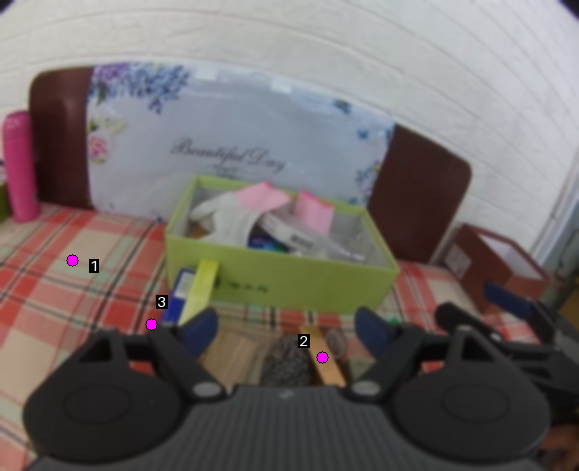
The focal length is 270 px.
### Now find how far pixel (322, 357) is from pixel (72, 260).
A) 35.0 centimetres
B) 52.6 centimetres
A) 35.0 centimetres

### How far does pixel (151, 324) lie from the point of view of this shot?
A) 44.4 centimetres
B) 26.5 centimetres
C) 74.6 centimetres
B) 26.5 centimetres

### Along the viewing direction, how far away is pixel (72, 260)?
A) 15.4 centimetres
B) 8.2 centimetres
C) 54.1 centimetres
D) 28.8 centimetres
D) 28.8 centimetres

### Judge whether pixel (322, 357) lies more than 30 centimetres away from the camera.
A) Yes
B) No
B) No

